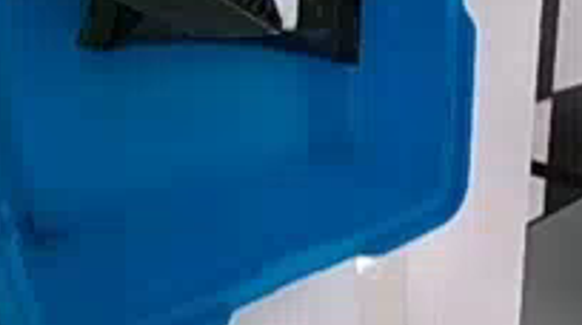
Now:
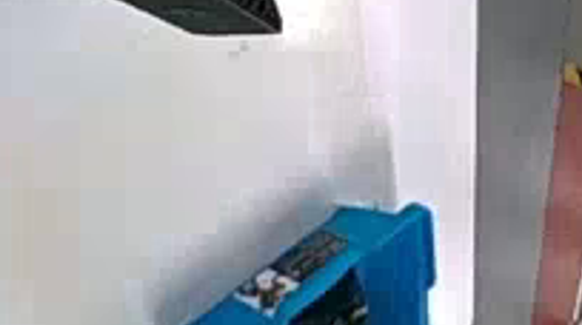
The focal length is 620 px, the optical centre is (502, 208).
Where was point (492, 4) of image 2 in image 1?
[534, 259]
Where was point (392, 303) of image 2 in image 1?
out of view
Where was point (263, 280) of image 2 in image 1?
out of view
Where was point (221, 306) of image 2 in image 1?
out of view
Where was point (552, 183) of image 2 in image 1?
out of view
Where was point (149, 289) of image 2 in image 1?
out of view
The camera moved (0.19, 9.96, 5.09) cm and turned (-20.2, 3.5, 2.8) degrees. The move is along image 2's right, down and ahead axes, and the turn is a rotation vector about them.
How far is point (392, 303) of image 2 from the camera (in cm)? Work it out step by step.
In image 1: out of view, so can't triangulate
Depth ~ 61.6 cm
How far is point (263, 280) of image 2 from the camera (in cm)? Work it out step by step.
In image 1: out of view, so can't triangulate
Depth ~ 46.6 cm
